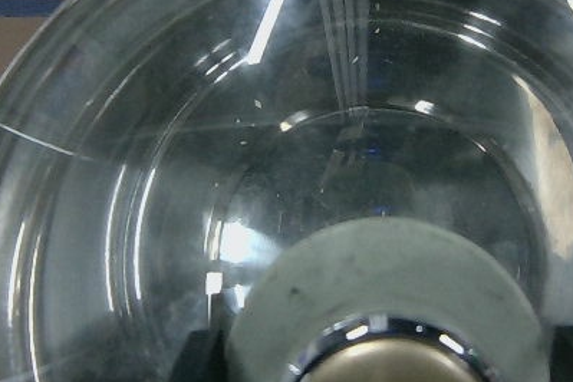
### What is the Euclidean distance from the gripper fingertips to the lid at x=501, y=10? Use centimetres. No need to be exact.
roughly 10 centimeters

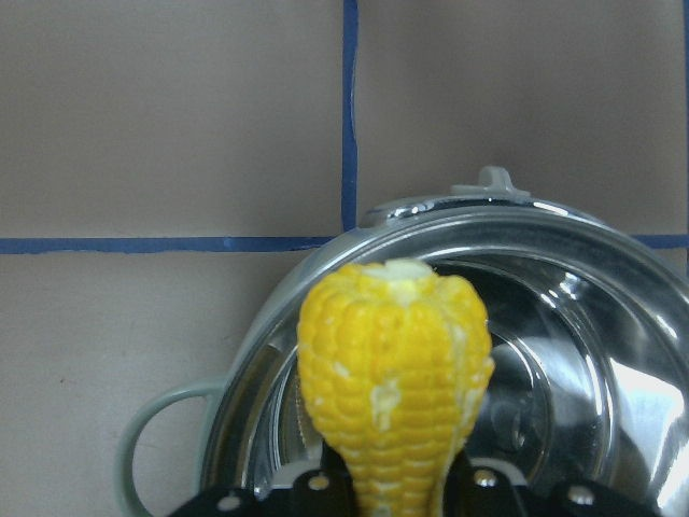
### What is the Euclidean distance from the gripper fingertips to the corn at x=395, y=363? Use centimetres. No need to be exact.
roughly 5 centimeters

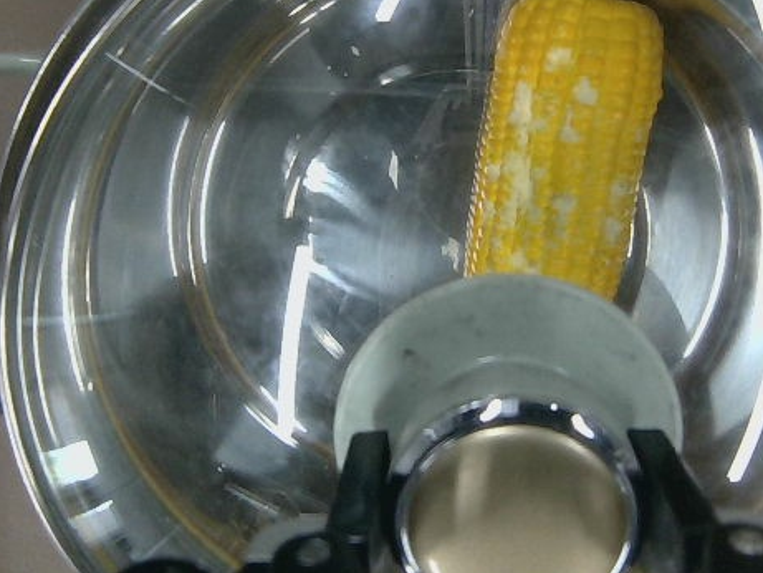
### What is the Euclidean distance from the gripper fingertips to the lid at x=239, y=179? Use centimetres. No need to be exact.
roughly 15 centimeters

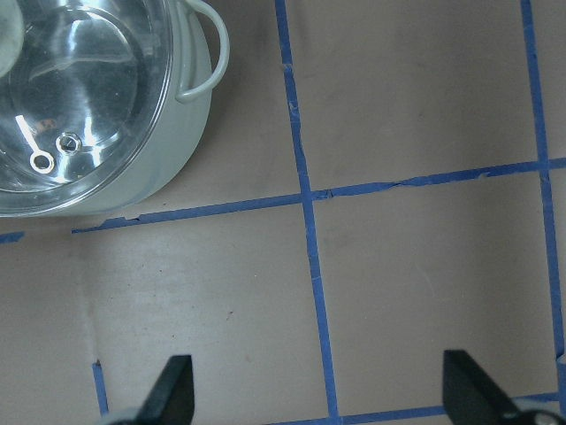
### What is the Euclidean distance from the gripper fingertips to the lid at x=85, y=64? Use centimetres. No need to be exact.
roughly 33 centimeters

